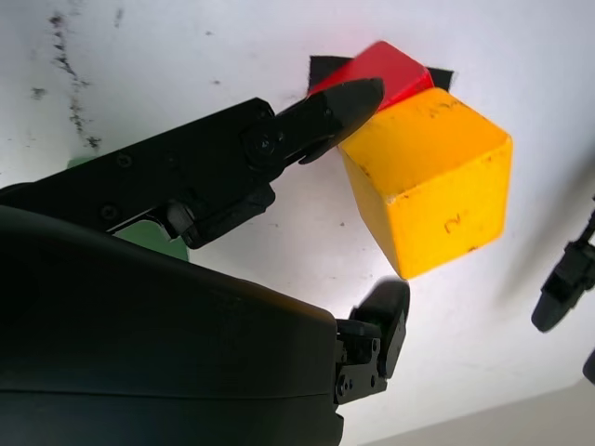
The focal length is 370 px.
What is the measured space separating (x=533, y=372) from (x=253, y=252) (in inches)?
25.32

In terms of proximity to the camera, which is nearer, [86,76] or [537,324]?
[86,76]

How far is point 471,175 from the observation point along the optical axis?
0.123 metres

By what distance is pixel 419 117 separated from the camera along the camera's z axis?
5.46 inches

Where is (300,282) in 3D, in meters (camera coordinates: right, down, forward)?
(-0.004, 0.046, 0.289)

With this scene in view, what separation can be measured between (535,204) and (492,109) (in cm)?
12.8

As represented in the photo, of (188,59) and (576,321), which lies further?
(576,321)

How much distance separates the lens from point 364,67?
17.2 cm

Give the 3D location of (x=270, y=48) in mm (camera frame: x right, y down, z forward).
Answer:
(-16, -81, 168)

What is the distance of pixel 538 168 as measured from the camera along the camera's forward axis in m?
0.283

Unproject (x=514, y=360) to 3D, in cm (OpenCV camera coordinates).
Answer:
(33.1, 21.7, 57.3)

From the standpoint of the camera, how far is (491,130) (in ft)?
0.407

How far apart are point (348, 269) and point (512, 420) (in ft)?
2.255

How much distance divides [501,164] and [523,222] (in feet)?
0.790

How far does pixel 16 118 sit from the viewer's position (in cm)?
15.7

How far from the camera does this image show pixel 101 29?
145mm

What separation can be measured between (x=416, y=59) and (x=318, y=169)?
0.262 feet

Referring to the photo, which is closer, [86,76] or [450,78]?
[86,76]

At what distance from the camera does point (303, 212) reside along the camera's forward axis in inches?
9.49

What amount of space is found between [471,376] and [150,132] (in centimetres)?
58.4

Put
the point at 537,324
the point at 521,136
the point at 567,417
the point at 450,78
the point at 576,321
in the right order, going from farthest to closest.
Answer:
the point at 567,417 → the point at 576,321 → the point at 537,324 → the point at 521,136 → the point at 450,78

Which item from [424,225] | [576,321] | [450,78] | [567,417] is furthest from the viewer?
[567,417]

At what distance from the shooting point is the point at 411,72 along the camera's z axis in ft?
0.491
